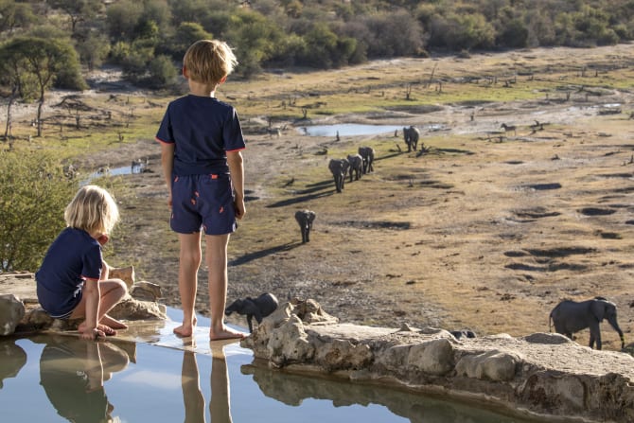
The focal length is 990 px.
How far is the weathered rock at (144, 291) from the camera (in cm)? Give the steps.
Endpoints: (129, 291), (162, 294)
Real size ≈ 32.0 cm
Size in pixels = √((162 − 129)² + (294 − 291)²) = 33 px
Distance from the camera = focal length × real size ÷ size in pixels = 990 × 32.0 ÷ 33 = 960.0 cm
